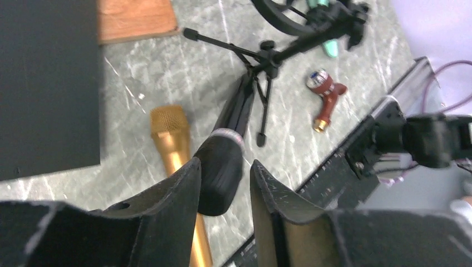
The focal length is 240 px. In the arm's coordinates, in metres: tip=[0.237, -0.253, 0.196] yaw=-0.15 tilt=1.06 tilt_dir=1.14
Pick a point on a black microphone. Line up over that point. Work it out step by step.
Black microphone: pixel (220, 151)
Going straight down, the gripper lands at: (206, 162)
Error right in the picture: about 0.015 m
Error up in the picture: about 0.009 m
Picture right, in the arm's axes = (cos(yaw), sin(yaw)) = (cos(-0.15), sin(-0.15)) = (0.989, -0.149)
Picture up, in the arm's axes = (-sin(yaw), cos(yaw)) = (0.149, 0.989)
Move = error right * picture right + error up * picture up = 0.015 * (0.989, -0.149) + 0.009 * (0.149, 0.989) = (0.016, 0.007) m
New position = tip + move = (0.237, -0.253) + (0.016, 0.007) = (0.253, -0.246) m
Length of the move = sqrt(0.016^2 + 0.007^2) = 0.017 m
Lined up before moving (within 0.02 m)? 0.017 < 0.02, so yes
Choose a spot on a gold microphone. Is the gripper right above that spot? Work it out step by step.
Gold microphone: pixel (169, 123)
Going straight down, the gripper lands at: (206, 162)
Error right in the picture: about -0.007 m
Error up in the picture: about 0.042 m
Picture right, in the arm's axes = (cos(yaw), sin(yaw)) = (cos(-0.15), sin(-0.15)) = (0.989, -0.149)
Picture up, in the arm's axes = (-sin(yaw), cos(yaw)) = (0.149, 0.989)
Move = error right * picture right + error up * picture up = -0.007 * (0.989, -0.149) + 0.042 * (0.149, 0.989) = (-0.001, 0.043) m
New position = tip + move = (0.237, -0.253) + (-0.001, 0.043) = (0.236, -0.210) m
Length of the move = sqrt((-0.001)^2 + 0.043^2) = 0.043 m
Lined up (within 0.02 m)? 0.043 >= 0.02, so no
